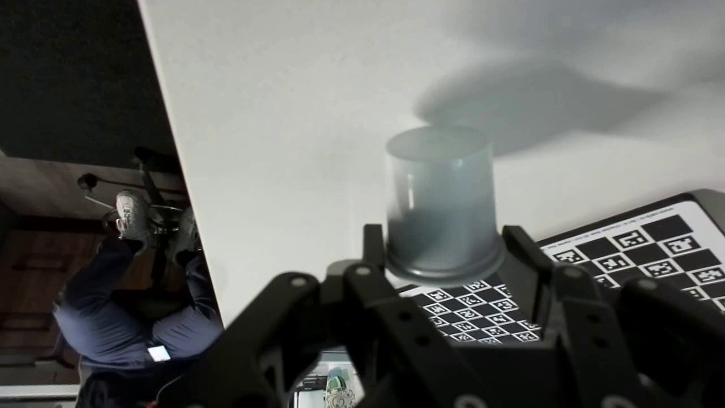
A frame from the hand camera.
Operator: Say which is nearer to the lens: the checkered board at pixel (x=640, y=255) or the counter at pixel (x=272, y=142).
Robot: the counter
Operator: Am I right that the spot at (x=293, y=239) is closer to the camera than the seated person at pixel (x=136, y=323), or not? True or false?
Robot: true
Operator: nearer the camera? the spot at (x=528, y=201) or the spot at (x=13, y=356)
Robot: the spot at (x=528, y=201)
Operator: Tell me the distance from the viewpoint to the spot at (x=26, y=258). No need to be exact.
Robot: approx. 221 cm
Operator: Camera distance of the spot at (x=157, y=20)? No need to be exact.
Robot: approx. 12 cm
